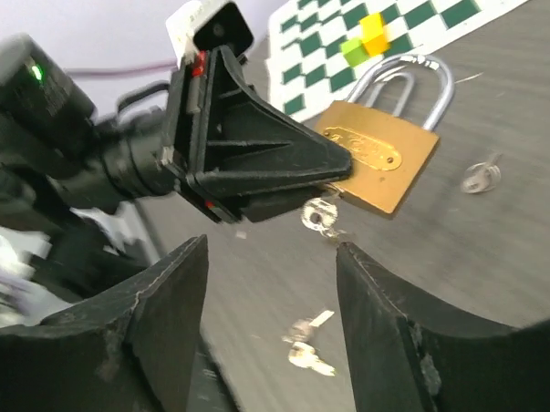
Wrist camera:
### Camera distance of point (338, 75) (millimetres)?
roughly 510mm

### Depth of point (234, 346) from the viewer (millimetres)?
roughly 393mm

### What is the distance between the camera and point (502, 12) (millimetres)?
roughly 397mm

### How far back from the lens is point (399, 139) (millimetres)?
roughly 204mm

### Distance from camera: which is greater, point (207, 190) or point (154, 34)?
point (154, 34)

